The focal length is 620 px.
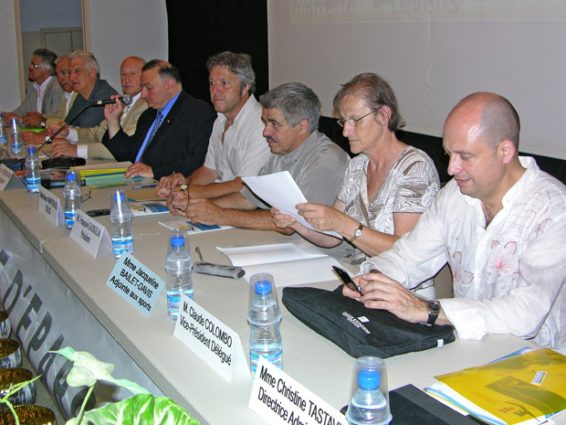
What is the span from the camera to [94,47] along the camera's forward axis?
7254 mm

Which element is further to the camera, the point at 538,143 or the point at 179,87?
the point at 179,87

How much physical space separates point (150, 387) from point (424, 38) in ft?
9.07

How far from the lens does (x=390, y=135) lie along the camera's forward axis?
2.12 meters

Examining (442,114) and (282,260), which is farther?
(442,114)

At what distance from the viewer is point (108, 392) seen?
161cm

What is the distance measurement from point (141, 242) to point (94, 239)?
0.61 ft

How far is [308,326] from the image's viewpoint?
1.45 meters

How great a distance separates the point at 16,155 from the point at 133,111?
0.77 metres

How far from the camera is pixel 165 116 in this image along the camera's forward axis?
3660 millimetres

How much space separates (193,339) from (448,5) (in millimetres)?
2674

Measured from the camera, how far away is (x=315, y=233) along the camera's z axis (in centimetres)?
224

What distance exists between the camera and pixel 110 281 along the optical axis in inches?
67.9

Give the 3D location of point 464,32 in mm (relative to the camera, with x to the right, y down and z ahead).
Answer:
(953, -946, 3283)

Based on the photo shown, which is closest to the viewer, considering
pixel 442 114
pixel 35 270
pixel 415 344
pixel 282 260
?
pixel 415 344

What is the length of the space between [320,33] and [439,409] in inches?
150

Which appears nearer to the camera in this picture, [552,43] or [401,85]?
[552,43]

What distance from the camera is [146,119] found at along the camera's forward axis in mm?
3843

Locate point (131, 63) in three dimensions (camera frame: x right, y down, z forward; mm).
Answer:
(-1026, -1010, 4231)

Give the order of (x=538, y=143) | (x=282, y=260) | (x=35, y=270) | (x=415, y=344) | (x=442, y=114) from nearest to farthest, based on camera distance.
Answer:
(x=415, y=344)
(x=282, y=260)
(x=35, y=270)
(x=538, y=143)
(x=442, y=114)

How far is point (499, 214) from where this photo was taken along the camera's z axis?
1.59 m

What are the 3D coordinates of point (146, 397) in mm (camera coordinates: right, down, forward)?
(-133, 180, 609)

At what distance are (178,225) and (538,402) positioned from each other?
1566 mm
